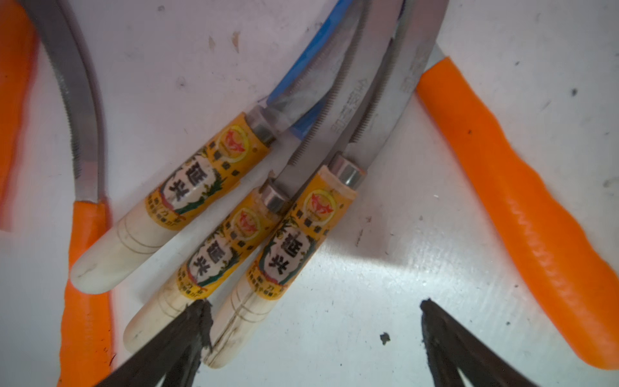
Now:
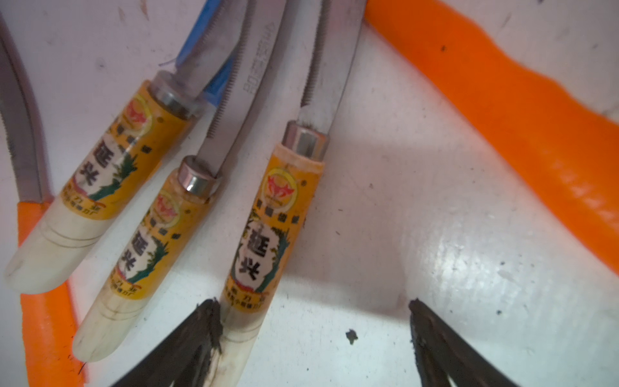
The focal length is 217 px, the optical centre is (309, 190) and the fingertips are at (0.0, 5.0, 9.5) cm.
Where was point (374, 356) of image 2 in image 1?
[401, 355]
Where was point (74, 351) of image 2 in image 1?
[127, 343]
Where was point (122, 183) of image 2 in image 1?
[205, 200]
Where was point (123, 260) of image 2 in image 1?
[196, 265]
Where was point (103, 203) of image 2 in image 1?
[185, 216]
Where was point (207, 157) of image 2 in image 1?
[286, 181]
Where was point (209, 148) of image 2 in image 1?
[289, 173]
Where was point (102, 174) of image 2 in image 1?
[191, 192]
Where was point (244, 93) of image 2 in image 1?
[331, 132]
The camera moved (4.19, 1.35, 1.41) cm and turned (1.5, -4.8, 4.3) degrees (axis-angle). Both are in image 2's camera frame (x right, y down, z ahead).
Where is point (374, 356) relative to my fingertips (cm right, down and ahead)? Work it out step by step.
In image 1: (401, 355)
Lens distortion: small
With the camera's turn undone = (401, 355) rotated by (-1.5, 4.8, -4.3) degrees = (439, 363)
Shift in x = 439 - 374 = 65 px
Pixels from centre = 439 - 309 = 130 px
Depth = (focal length · move right - pixels from centre · move ahead) / shift = (217 · 4.19 - 130 · 1.41) / 65 = (909.23 - 183.3) / 65 = 725.93 / 65 = 11.2 cm
Right of the camera ≈ 3.4 cm
Down from the camera ≈ 8.1 cm
Offset = (right, down, depth) - fingertips = (3.4, 8.1, 11.2) - (0.0, 5.0, 9.5) = (3.4, 3.1, 1.7) cm
Would closing now pinch that exact spot? no
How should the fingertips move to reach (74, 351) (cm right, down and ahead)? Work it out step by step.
In image 1: (127, 343)
Lens distortion: small
With the camera's turn undone = (127, 343) rotated by (-1.5, 4.8, -4.3) degrees = (164, 354)
Shift in x = 164 - 74 = 90 px
Pixels from centre = 164 - 309 = -145 px
Depth = (focal length · move right - pixels from centre · move ahead) / shift = (217 · 4.19 - (-145) · 1.41) / 90 = (909.23 - (-204.45)) / 90 = 1113.68 / 90 = 12.4 cm
Right of the camera ≈ -13.5 cm
Down from the camera ≈ 8.7 cm
Offset = (right, down, depth) - fingertips = (-13.5, 8.7, 12.4) - (0.0, 5.0, 9.5) = (-13.5, 3.7, 2.9) cm
Would closing now pinch that exact spot? no
